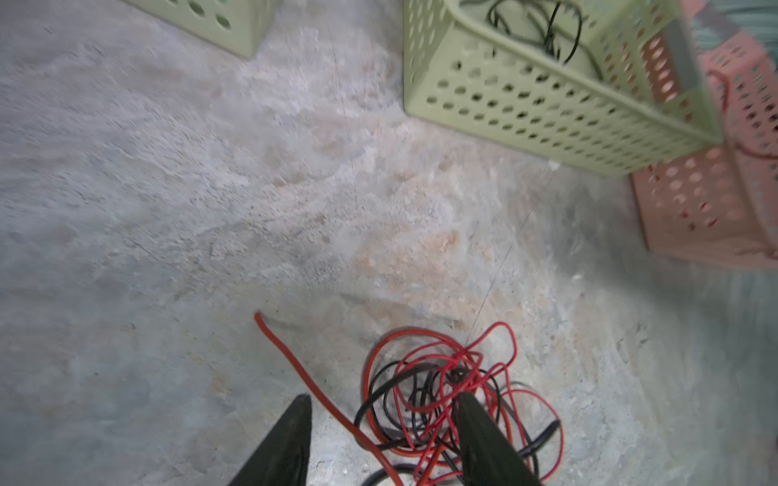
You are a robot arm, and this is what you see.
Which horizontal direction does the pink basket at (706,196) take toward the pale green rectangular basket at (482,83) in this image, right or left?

left

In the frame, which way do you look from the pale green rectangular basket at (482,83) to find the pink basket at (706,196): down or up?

down

